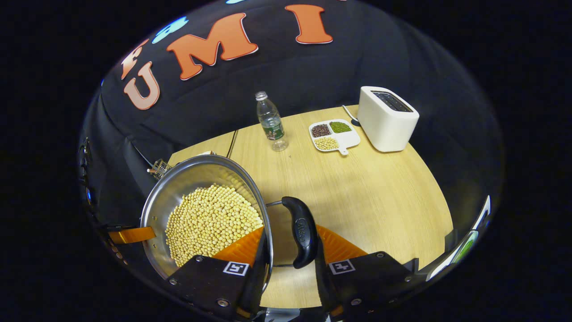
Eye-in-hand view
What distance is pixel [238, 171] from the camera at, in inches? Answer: 6.6in
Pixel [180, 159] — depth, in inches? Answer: 14.1in
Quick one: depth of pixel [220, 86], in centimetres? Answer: 44.0cm
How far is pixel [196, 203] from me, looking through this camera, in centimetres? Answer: 21.1cm
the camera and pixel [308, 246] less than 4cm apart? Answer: no
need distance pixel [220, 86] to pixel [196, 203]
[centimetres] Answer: 49.3cm
